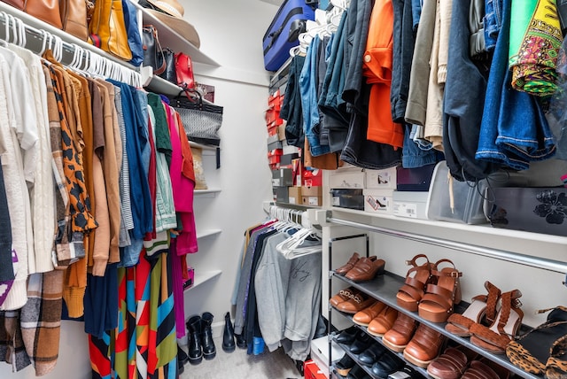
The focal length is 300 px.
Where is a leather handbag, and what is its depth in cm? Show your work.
Position in the image: (198, 118)
Opposite edges: (180, 96), (219, 144)
Size in the image = sqrt((219 - 180)^2 + (144 - 96)^2) = 62 px
Real size ≈ 34.7 cm
Distance from the camera = focal length * real size / size in the image = 300 * 34.7 / 62 = 167.9 cm
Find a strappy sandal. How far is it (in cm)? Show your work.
Position in the image: (441, 293)
Opposite edges: (431, 321), (452, 262)
Size in the image = sqrt((452 - 431)^2 + (321 - 262)^2) = 63 px
Real size ≈ 21.3 cm
Distance from the camera = focal length * real size / size in the image = 300 * 21.3 / 63 = 101.4 cm
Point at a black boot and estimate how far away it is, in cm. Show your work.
Position in the image: (195, 340)
Opposite edges: (194, 316), (195, 364)
Size in the image = sqrt((195 - 194)^2 + (364 - 316)^2) = 48 px
Real size ≈ 27.1 cm
Distance from the camera = focal length * real size / size in the image = 300 * 27.1 / 48 = 169.4 cm
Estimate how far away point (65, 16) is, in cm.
106.6
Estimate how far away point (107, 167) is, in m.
0.972
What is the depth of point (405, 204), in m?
1.060
